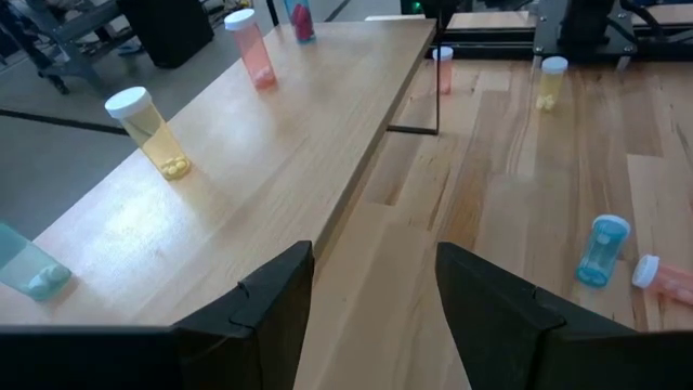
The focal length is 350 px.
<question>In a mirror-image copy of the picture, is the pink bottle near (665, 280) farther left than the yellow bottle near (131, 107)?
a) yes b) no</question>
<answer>a)</answer>
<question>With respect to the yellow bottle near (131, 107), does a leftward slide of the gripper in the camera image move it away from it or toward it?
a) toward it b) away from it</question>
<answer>a)</answer>
